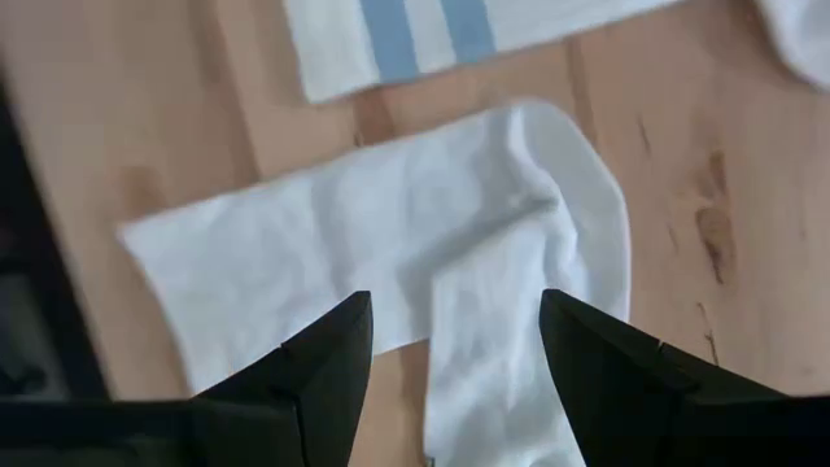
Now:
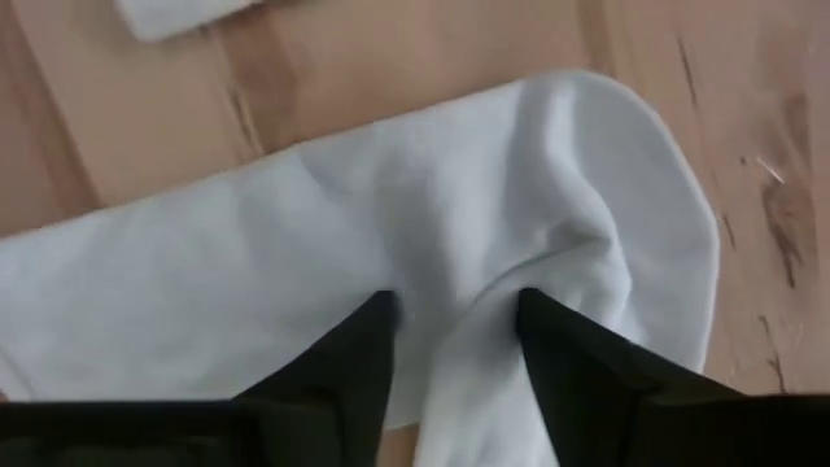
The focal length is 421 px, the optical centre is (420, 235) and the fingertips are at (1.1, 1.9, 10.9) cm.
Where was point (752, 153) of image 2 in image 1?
[688, 190]
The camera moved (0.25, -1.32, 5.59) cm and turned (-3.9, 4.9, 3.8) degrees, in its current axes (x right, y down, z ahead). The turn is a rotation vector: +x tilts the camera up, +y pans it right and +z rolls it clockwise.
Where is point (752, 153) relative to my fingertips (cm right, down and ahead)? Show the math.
In image 1: (688, 190)
Lens distortion: small
Corrected for the turn = (688, 190) rotated by (3.9, -4.9, -3.8) degrees = (638, 148)
Disparity in x = 638 − 752 = -114 px
Pixels from centre = 638 − 420 = 218 px
Depth = (focal length × move right − pixels from centre × move ahead) / disparity = (421 × 0.25 − 218 × 5.59) / (-114) = (105.25 − 1218.62) / (-114) = -1113.37 / (-114) = 9.8 cm
Right of the camera ≈ 7.9 cm
Down from the camera ≈ -1.9 cm
From the fingertips = (right, down, depth) − fingertips = (7.9, -1.9, 9.8) − (1.1, 1.9, 10.9) = (6.8, -3.8, -1.1) cm
Between the fingers? no
